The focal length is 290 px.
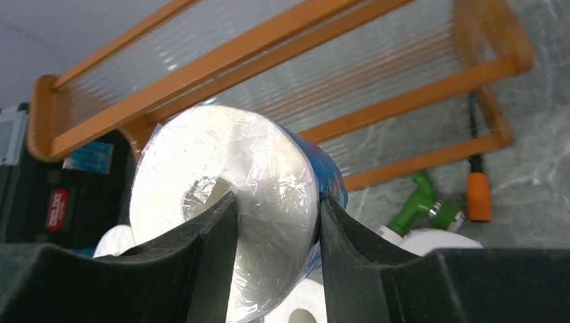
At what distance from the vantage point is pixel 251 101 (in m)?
0.580

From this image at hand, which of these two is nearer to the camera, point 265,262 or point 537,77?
point 265,262

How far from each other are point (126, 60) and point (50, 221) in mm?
434

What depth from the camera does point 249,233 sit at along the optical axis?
137 millimetres

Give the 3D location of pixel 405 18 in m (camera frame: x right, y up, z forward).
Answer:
(0.194, 0.237, 0.486)

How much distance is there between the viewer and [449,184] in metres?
0.413

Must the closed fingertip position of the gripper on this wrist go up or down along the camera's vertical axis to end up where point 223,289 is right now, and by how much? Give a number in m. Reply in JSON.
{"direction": "down", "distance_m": 0.030}

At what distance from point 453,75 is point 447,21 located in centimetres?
21.8

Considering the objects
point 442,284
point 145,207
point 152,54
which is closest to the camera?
point 442,284

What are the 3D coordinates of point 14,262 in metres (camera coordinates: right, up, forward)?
(-0.031, -0.012, 0.033)

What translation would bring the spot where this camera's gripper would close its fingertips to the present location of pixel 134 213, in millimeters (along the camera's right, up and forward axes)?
(-81, -11, 13)

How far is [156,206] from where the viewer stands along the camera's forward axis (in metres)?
0.158

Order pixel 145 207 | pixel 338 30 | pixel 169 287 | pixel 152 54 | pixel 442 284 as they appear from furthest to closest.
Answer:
pixel 338 30 > pixel 152 54 > pixel 145 207 > pixel 169 287 > pixel 442 284

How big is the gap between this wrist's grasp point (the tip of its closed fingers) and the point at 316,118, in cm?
38.3

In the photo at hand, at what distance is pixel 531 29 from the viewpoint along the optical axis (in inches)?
16.03

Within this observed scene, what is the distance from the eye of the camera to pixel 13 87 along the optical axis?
67.3cm

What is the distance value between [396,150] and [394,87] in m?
0.103

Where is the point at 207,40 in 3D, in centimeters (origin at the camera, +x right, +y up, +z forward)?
(-7.3, 10.5, 25.7)

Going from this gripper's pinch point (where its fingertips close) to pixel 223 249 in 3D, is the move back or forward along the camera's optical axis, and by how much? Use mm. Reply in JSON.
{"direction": "back", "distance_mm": 39}

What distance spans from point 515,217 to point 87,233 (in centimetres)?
74.2

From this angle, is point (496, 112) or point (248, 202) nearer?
point (248, 202)

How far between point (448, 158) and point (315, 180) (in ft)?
1.097

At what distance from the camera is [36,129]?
1.050 feet

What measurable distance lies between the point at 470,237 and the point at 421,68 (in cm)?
25.8

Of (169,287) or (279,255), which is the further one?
(279,255)

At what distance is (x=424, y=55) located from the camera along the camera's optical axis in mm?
458

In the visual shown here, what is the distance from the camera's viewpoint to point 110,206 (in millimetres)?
659
